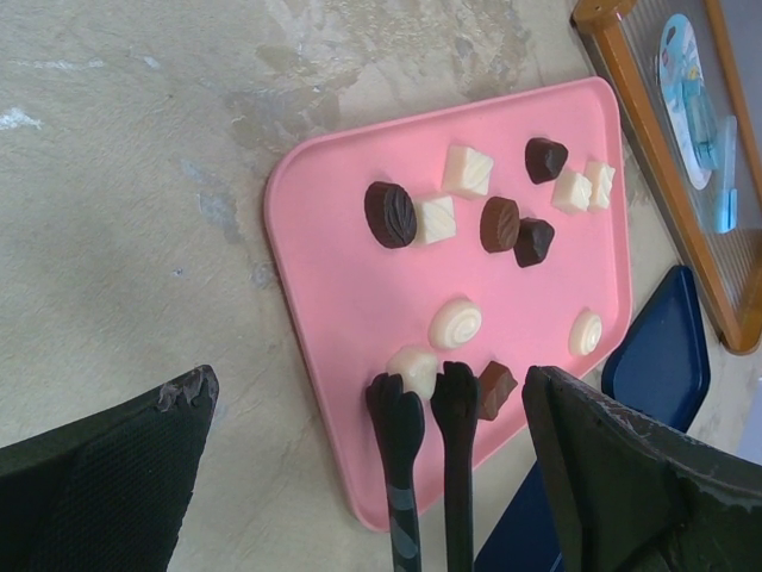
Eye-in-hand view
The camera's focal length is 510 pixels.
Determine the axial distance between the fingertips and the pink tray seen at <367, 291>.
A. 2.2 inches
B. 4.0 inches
B.
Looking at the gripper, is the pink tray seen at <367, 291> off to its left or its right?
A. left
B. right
A.
